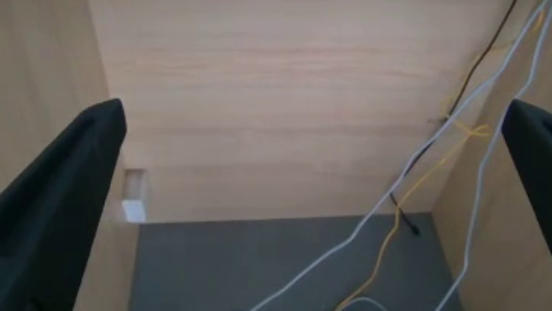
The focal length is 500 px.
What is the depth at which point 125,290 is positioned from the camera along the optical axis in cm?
102.0

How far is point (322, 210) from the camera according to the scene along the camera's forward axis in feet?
3.930

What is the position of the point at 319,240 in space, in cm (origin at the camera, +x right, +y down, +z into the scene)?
(10.0, 20.1, 116.2)

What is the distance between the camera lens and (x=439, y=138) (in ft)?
3.374

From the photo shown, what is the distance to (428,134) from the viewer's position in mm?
1021

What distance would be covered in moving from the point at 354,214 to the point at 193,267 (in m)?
0.405

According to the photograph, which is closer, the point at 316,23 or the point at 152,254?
the point at 316,23

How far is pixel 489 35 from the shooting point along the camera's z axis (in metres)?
0.839

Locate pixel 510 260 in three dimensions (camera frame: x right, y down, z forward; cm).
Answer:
(43.7, 19.7, 92.4)

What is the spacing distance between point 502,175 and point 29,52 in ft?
2.665

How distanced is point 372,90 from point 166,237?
0.579 metres

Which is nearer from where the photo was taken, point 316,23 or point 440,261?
point 316,23

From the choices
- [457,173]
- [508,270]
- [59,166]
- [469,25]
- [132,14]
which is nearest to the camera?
[59,166]

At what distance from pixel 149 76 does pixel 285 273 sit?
541 millimetres

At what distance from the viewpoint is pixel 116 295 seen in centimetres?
95.4

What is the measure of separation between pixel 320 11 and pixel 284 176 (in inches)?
16.52

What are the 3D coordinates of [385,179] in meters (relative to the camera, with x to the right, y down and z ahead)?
(0.249, 0.058, 1.127)

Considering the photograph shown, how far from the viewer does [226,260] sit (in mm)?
1122

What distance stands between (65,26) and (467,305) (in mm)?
961

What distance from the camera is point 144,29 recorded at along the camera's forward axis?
0.756m

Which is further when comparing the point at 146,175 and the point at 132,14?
the point at 146,175

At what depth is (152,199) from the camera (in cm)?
108.7

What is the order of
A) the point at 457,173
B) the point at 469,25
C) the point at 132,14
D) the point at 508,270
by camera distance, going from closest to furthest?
the point at 132,14
the point at 469,25
the point at 508,270
the point at 457,173
